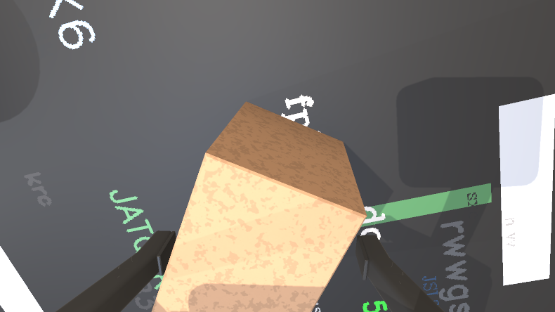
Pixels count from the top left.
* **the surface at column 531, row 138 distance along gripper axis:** 57 millimeters
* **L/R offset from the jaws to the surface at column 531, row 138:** Right by 151 millimeters
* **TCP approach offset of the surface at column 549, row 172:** 57 millimeters
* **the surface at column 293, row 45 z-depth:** 188 millimeters
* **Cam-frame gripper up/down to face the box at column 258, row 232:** Up
